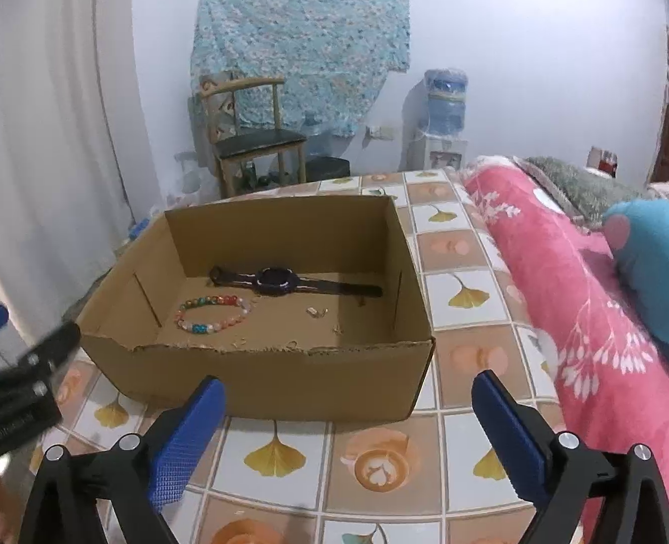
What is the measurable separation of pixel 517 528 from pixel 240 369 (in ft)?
0.815

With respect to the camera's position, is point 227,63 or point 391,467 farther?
point 227,63

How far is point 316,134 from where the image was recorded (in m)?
1.688

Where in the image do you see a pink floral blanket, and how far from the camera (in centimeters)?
[575, 322], 28.5 centimeters

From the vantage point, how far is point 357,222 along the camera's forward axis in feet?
1.202

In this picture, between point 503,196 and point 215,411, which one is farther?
point 503,196

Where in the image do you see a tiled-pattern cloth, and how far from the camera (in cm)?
(374,472), 20.8 cm

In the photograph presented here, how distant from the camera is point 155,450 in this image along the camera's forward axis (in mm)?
60

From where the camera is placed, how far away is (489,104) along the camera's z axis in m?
1.550

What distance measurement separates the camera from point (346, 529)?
0.557 feet

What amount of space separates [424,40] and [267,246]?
5.786 ft

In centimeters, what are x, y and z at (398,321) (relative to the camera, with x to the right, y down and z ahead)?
(6.4, 4.9, 30.2)

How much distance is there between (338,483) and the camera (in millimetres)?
202

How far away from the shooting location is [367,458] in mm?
218

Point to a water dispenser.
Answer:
[442, 115]

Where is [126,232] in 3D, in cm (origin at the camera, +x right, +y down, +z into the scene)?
(-122.2, -25.1, 150.9)

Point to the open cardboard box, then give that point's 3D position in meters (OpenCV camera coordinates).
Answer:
[270, 375], at (-0.044, 0.070, 0.199)

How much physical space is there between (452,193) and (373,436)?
48.0cm

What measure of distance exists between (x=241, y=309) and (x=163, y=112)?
165.1 cm

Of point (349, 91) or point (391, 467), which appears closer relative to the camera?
point (391, 467)

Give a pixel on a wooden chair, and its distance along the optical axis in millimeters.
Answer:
(254, 134), 1452 millimeters

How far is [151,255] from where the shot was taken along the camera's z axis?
13.01 inches
